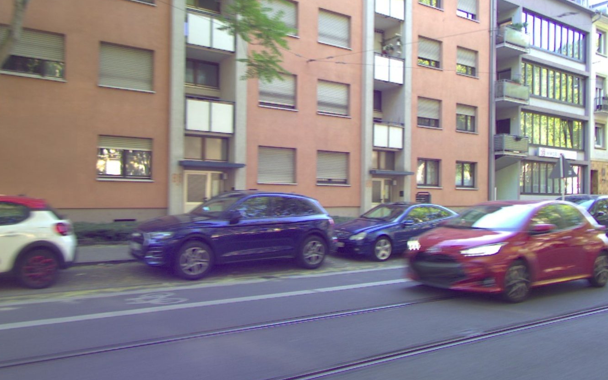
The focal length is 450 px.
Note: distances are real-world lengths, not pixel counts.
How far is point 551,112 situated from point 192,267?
2847 cm

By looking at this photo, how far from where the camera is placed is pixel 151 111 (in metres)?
14.9

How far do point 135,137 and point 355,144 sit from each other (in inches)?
379

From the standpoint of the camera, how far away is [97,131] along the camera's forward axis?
1392cm

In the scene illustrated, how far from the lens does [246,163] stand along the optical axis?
55.8 ft

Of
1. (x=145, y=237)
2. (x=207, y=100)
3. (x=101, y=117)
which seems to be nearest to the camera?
(x=145, y=237)

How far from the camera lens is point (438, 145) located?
23445 millimetres

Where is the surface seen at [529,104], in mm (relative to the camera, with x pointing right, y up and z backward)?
(13180, 4826, -27955)

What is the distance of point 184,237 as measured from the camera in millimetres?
8376

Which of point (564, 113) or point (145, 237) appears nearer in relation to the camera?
point (145, 237)

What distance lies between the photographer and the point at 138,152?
15099 mm

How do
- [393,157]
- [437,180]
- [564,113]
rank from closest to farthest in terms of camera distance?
[393,157], [437,180], [564,113]

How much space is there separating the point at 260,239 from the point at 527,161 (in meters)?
24.0

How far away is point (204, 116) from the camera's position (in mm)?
15760

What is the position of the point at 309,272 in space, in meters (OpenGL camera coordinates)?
(0.09, -1.59, -9.16)

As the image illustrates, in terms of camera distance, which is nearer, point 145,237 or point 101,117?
point 145,237

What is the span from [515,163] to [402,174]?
9416 millimetres

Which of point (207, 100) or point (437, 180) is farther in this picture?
point (437, 180)

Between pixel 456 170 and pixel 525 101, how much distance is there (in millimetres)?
6741

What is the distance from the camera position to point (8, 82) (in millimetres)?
12419

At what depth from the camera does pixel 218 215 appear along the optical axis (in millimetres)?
8787

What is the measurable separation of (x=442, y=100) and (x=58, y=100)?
17949 mm

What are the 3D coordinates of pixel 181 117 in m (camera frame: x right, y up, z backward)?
(-4.27, 2.41, -15.27)
